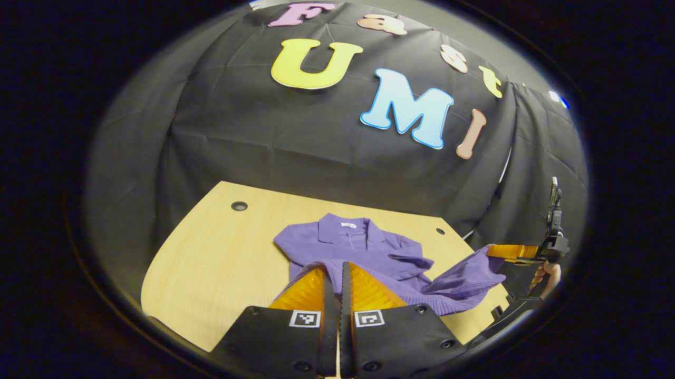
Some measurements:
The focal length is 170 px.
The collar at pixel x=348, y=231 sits 0.566 metres from the camera.
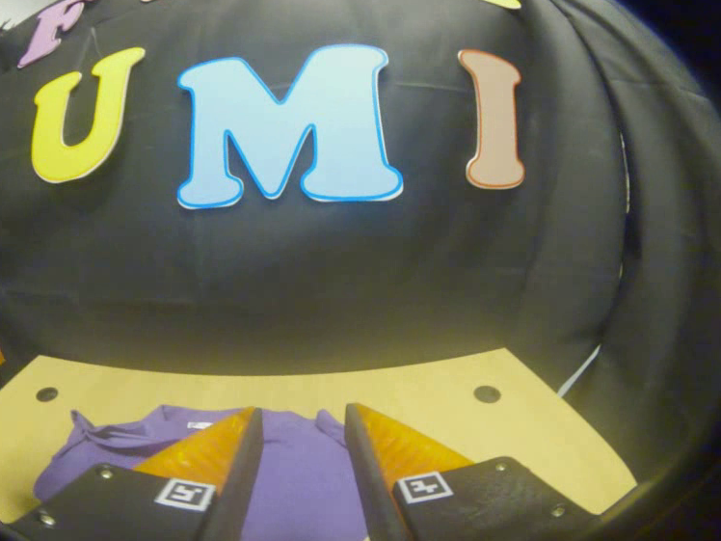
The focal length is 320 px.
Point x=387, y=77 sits 0.418 metres from the camera.
